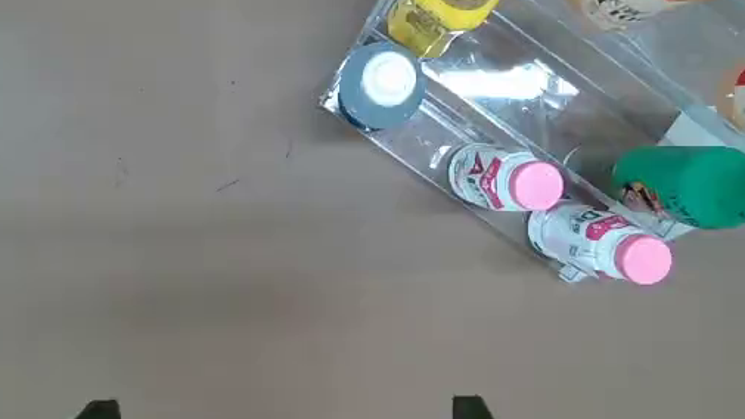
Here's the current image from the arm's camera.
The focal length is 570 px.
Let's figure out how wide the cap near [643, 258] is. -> 0.044 m.
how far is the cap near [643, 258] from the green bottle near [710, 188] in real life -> 0.072 m.
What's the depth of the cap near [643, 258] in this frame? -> 0.456 m.
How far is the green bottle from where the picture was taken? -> 0.421 m.
